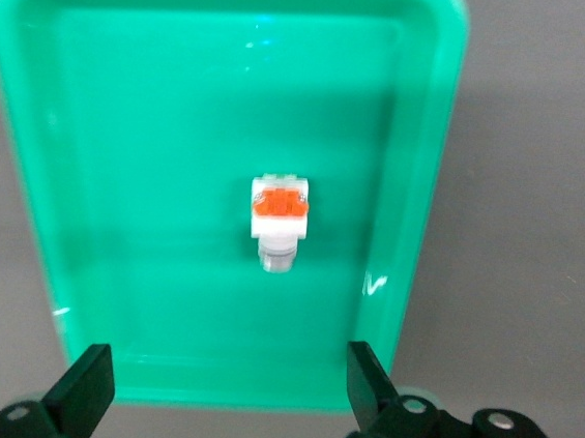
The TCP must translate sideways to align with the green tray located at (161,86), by 2.0 inches left.
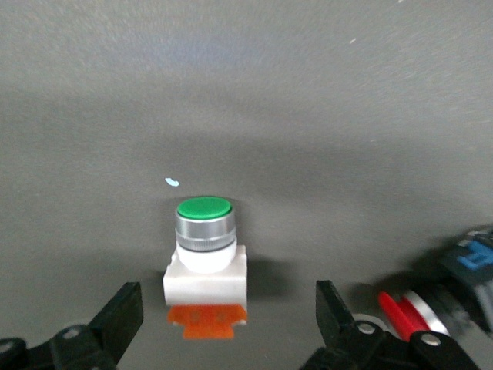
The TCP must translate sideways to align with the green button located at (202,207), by 0.4 inches left.
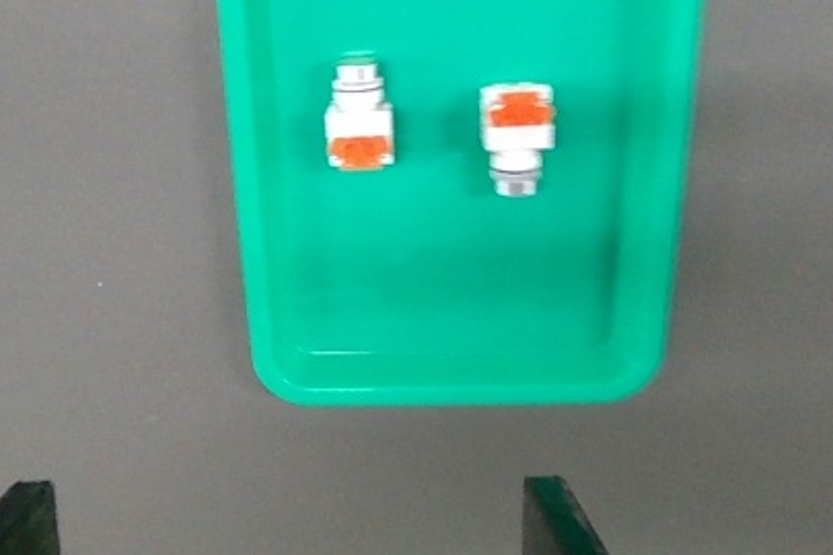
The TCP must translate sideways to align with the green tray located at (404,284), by 2.0 inches right.
